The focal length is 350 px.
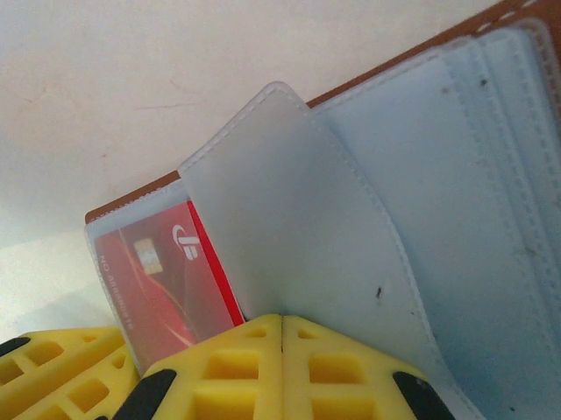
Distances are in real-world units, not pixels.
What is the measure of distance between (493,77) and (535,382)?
0.06 m

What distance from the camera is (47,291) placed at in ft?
0.59

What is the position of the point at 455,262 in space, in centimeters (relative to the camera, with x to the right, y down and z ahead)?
(3.7, 1.1, 7.2)

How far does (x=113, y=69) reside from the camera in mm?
113

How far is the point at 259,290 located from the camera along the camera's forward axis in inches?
3.70

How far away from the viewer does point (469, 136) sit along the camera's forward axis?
0.07 metres

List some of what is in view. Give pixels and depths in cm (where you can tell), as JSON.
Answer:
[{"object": "red card", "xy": [166, 280], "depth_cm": 10.7}, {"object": "lifted clear sleeve leaf", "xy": [289, 201]}]

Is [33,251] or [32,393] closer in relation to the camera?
[32,393]

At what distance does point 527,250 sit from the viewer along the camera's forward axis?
0.212 feet

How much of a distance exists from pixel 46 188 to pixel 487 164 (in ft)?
0.56

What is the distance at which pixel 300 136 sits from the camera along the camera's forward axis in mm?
81

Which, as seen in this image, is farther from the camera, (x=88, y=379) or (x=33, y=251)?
(x=33, y=251)

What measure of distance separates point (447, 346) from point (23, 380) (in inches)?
5.11

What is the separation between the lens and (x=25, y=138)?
0.15 metres

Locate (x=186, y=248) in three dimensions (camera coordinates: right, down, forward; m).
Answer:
(-0.027, 0.011, 0.101)

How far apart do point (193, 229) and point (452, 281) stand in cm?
6.8

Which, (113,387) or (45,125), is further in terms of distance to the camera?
(45,125)

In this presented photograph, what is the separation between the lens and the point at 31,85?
14.2 centimetres
